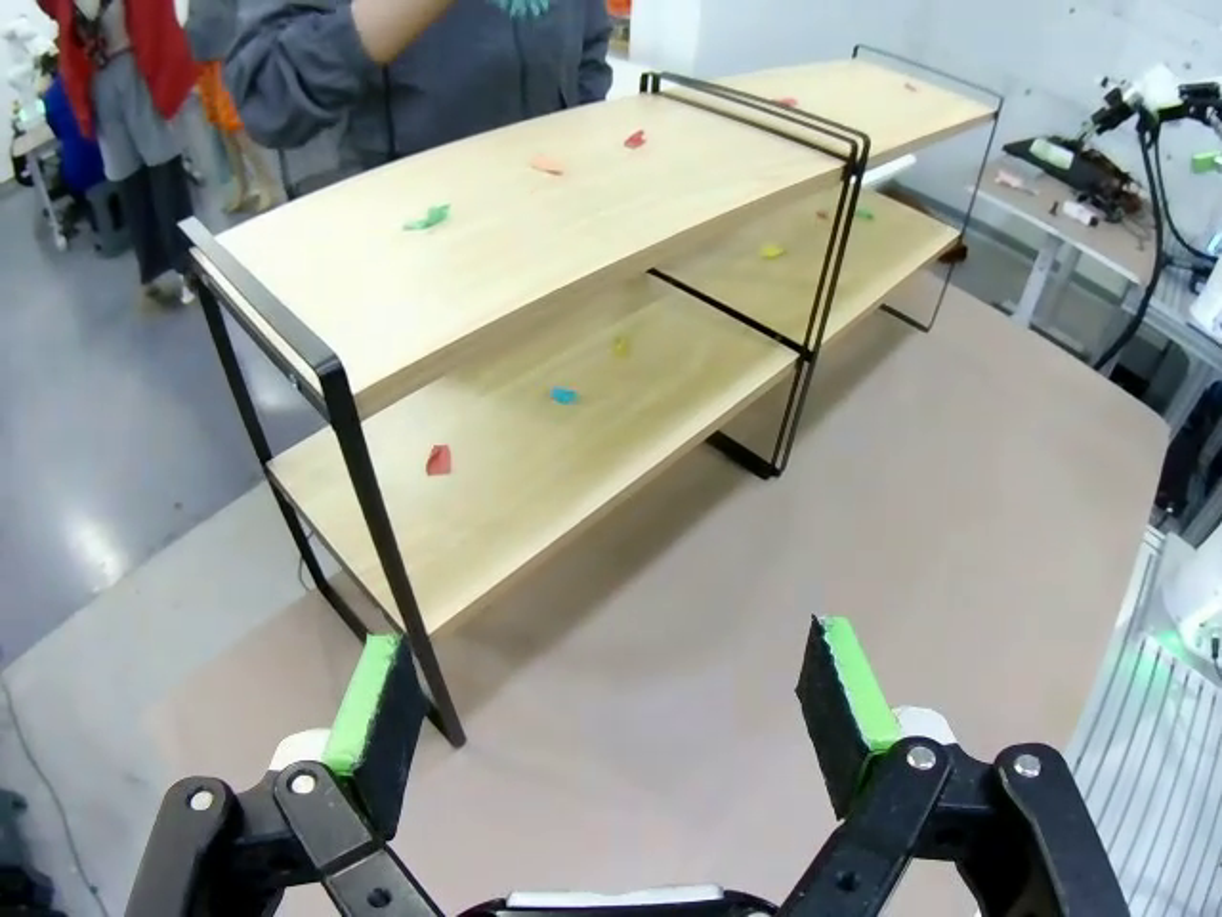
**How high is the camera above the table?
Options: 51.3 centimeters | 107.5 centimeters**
51.3 centimeters

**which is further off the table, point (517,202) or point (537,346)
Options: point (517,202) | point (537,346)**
point (517,202)

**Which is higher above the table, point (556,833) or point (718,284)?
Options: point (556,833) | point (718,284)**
point (718,284)

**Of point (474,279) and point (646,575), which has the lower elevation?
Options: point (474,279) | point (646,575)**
point (646,575)

